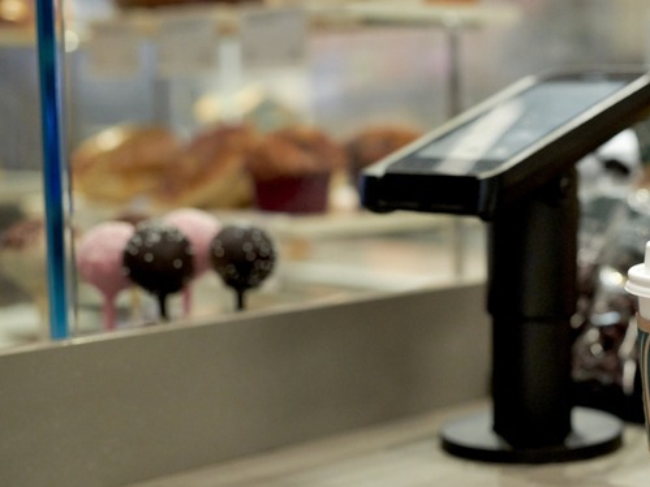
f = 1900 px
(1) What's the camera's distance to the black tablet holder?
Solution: 103.1 cm
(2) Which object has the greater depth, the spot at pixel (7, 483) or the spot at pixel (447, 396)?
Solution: the spot at pixel (447, 396)
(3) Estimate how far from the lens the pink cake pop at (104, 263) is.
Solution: 106.4 cm
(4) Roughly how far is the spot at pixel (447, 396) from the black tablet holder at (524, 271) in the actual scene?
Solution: 17.0 cm
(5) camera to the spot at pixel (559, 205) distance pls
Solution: 102.5 cm
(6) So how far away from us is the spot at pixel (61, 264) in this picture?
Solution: 98.1 cm
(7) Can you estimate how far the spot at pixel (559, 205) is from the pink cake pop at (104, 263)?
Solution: 25.9 cm
